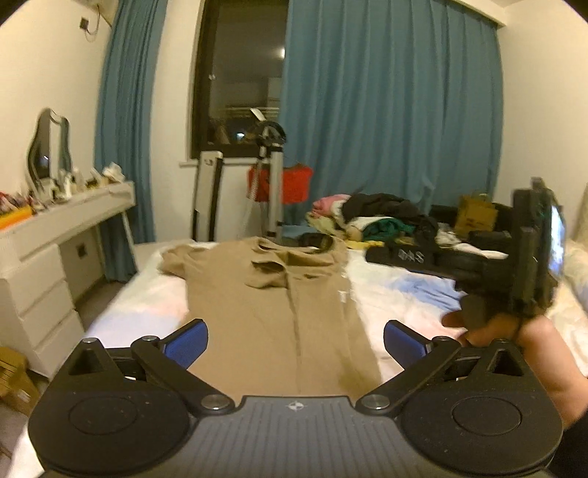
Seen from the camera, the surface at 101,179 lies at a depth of 1.58 m.
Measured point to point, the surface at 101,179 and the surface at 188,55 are 1.30 m apart.
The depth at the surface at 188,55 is 1.78 m.
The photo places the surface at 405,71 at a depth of 1.76 m.
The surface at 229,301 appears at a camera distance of 0.59 m.
